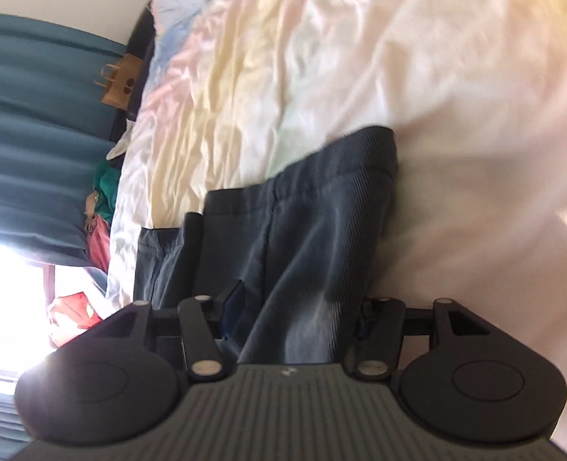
the surface at (229,172) z distance from camera = 294 mm.
estimated 3D distance, the paper bag near (120,84) to the pastel sheet near (362,59) = 1592 mm.
estimated depth of the surface at (318,65) = 197 mm.
estimated depth of the paper bag near (120,84) = 1234 mm.
the pastel sheet near (362,59)-the surface at (296,76) closer to camera = The pastel sheet near (362,59).
